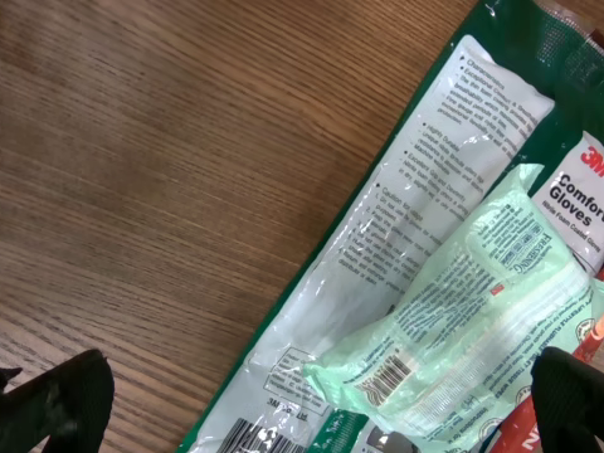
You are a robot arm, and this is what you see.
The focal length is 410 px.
Query: Can you tell how far pixel (55, 69) is from the camera?
A. 11 inches
B. 7 inches
C. 5 inches
D. 16 inches
Result: B
Query: Work out how far pixel (74, 173) is from the camera's viewpoint.
A. 7 inches
B. 14 inches
Result: A
Query: Give me the depth of pixel (375, 229).
A. 14 inches
B. 30 inches
C. 7 inches
Result: C
Query: Please verify whether the lens is less than 12 inches from pixel (64, 96).
A. No
B. Yes
Result: B
Query: i need the depth for pixel (149, 151)
A. 14 inches
B. 7 inches
C. 4 inches
D. 2 inches
Result: B
